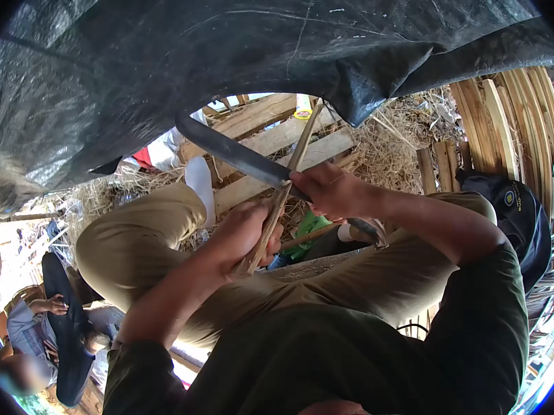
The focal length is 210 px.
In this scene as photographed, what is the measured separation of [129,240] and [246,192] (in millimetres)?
486

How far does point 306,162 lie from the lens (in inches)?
29.65

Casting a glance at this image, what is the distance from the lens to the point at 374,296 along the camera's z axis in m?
0.358

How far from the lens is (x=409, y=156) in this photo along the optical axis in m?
1.000

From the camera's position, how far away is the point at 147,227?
367 mm

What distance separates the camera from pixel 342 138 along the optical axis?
0.729m

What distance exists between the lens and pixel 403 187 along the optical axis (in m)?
1.066

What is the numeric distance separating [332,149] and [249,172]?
20.21 inches

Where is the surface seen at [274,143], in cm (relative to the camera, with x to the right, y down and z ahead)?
(-1.1, -23.4, 76.0)

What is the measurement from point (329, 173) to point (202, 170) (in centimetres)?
58.1

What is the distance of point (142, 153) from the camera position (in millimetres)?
600

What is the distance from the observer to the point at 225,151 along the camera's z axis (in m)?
0.310

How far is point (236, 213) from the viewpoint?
25.7cm

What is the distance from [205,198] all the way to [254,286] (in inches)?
16.22

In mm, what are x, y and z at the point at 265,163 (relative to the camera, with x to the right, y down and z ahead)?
(-18, -65, 311)

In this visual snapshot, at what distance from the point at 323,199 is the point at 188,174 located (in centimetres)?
62.6

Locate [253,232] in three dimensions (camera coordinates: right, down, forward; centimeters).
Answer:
(-2.7, 2.9, 24.6)
